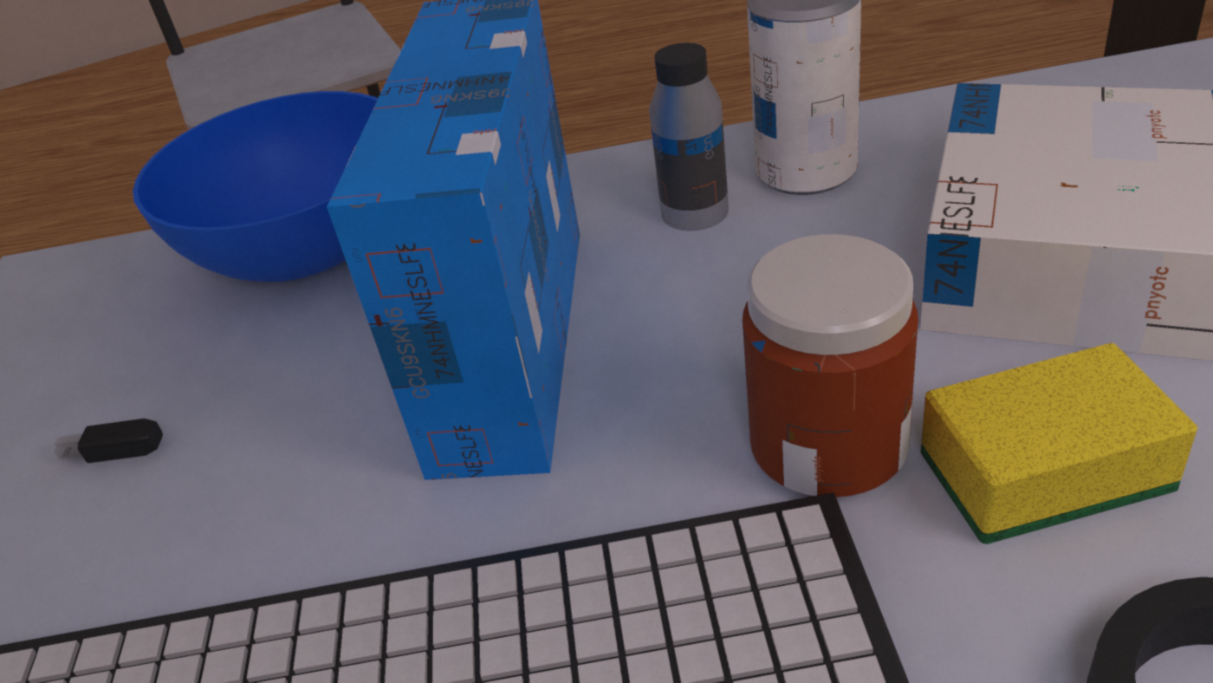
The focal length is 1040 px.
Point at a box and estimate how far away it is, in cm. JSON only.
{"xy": [466, 238], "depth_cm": 41.8}
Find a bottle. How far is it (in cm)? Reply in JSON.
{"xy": [688, 139], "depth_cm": 60.9}
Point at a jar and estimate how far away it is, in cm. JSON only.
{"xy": [830, 363], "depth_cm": 41.5}
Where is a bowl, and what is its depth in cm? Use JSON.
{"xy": [256, 185], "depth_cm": 72.5}
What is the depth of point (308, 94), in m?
0.716
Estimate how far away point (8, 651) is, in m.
0.447
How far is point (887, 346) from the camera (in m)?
0.418
